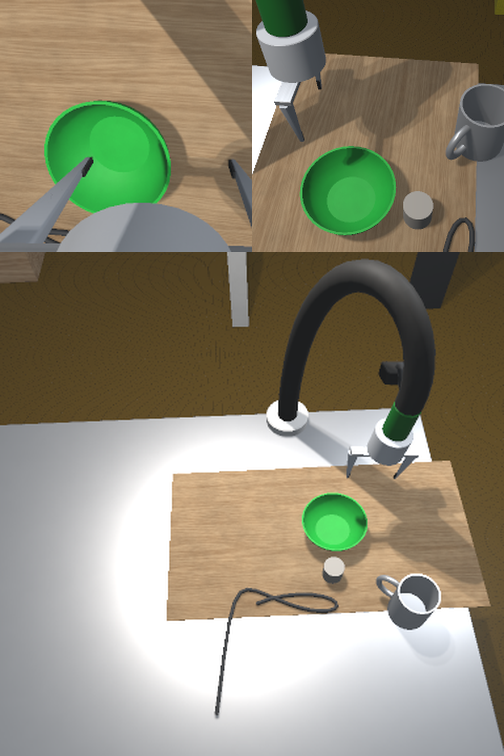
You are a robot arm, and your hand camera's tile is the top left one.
(1) Estimate depth: the bowl seen at x=113, y=151. Give it in cm.
Solution: 30.4 cm, roughly.
(2) Depth-wise, the point at x=126, y=194 or the point at x=37, y=167: which comes first?
Solution: Looks like the point at x=126, y=194.
(3) how far apart the bowl seen at x=113, y=151 and the point at x=37, y=167
Give it in cm.
Solution: That's roughly 9.9 cm.
(4) Which lies at the greater depth: the point at x=37, y=127 or the point at x=207, y=54?
Solution: The point at x=37, y=127 is further away.
(5) Which object lies further away from the lens, the point at x=231, y=50 or the point at x=156, y=176?
Solution: The farther one is the point at x=156, y=176.
(6) Tell me how far into the scene the point at x=245, y=148 sits, measured from the camera. Give it in cm.
Solution: About 26.0 cm from the camera.
(7) Straight-line distance, the point at x=207, y=54 to the point at x=126, y=194? Give it in cm.
Solution: About 16.6 cm, straight-line.
